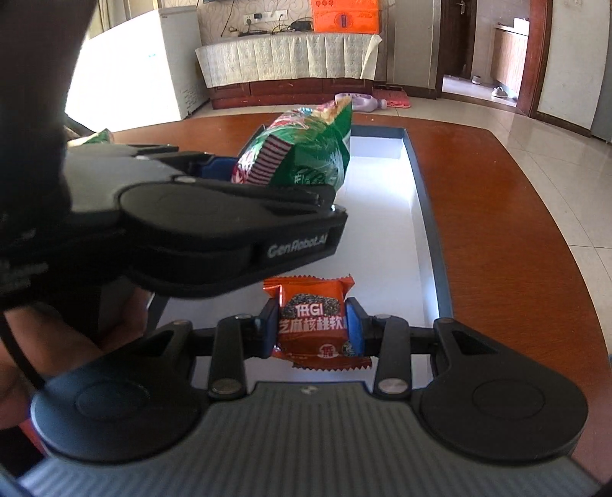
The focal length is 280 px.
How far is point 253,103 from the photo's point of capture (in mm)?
1835

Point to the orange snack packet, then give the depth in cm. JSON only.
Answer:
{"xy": [312, 325], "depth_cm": 10.9}

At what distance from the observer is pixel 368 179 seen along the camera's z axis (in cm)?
27.5

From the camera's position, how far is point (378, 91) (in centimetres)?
179.2

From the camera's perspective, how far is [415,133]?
377 mm

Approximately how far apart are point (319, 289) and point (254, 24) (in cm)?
236.1

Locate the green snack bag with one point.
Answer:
(306, 153)

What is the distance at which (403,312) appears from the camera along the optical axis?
0.567ft

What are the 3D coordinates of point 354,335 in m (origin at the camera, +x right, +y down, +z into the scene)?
(0.016, 0.037, 0.100)

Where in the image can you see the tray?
(425, 199)

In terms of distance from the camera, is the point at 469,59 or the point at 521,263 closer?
the point at 521,263

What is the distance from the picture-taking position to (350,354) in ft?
0.353

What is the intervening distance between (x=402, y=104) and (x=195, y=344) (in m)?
1.951

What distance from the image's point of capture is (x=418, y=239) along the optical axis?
0.692 feet

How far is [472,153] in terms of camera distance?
0.336m

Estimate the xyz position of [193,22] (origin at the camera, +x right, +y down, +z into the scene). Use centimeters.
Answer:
(-90.0, -160.9, 155.3)

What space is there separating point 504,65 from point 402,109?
1983 millimetres

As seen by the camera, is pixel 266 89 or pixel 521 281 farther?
pixel 266 89

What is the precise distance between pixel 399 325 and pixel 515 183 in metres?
0.316

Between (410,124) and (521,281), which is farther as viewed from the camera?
(410,124)
